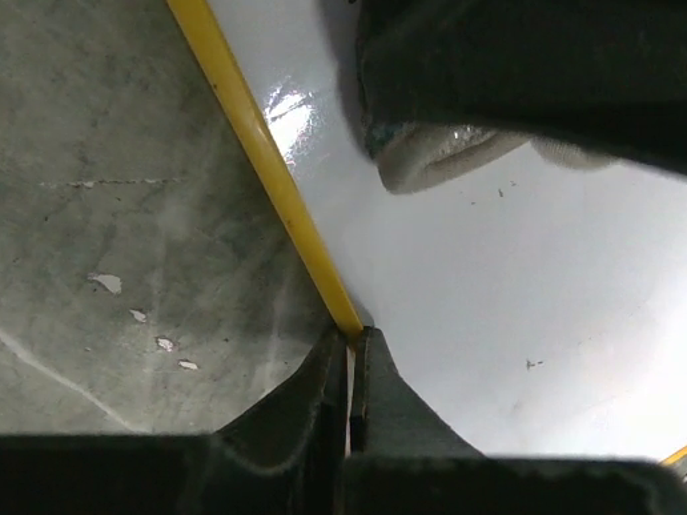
If you measured from the camera, would point <388, 373> or point <501, 298> be closer? Return JSON.
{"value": "point <388, 373>"}

If you measured from the camera, would point <141, 0> or point <29, 350> be closer? Return JSON.
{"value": "point <141, 0>"}

If you measured from the camera, would point <571, 113> or point <545, 341> be closer? Return JSON.
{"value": "point <571, 113>"}

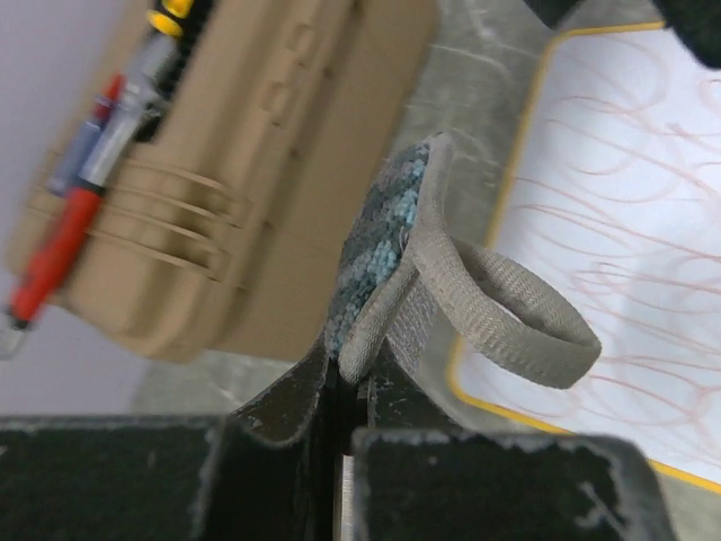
If you measured from the camera, would point <592, 23> or point <181, 356> be closer? Return JSON.
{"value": "point <181, 356>"}

If you measured from the camera, would point <703, 442> or point <266, 301> be closer? Return JSON.
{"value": "point <703, 442>"}

